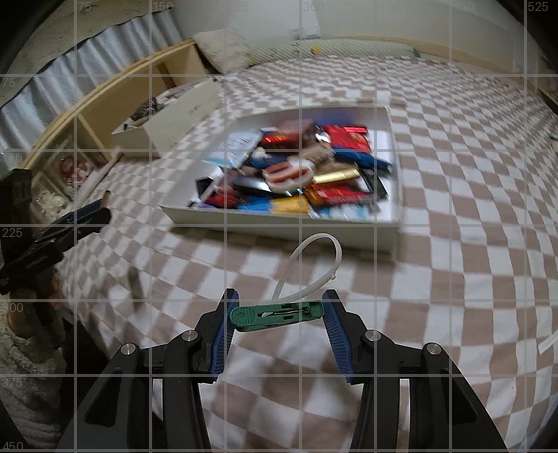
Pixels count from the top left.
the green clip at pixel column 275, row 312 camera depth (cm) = 11.1
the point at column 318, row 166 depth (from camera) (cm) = 26.4
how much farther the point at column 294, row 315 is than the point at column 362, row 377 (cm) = 4.9
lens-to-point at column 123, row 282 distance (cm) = 26.1
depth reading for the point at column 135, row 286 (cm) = 25.2
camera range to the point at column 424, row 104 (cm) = 35.0
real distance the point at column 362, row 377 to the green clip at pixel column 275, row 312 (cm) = 6.0
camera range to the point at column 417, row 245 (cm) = 19.1
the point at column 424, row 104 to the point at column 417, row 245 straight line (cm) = 41.6
